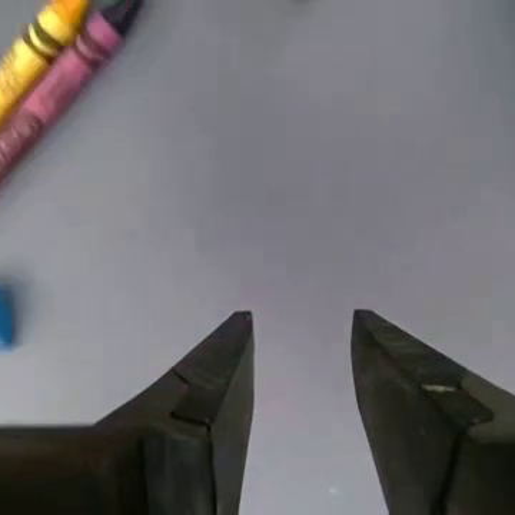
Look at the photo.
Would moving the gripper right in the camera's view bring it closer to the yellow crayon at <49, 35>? no
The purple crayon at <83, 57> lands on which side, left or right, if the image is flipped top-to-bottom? left
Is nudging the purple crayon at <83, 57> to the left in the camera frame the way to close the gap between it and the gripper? no
